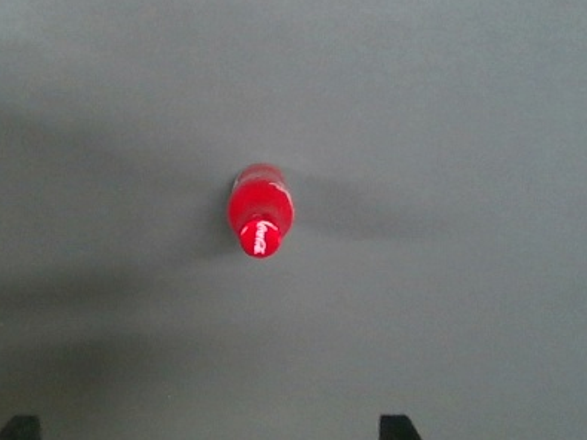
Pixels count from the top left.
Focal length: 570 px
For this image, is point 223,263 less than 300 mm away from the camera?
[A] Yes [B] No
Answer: B
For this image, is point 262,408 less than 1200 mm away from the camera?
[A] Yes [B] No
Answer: A
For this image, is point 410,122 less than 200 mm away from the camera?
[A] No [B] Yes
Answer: A
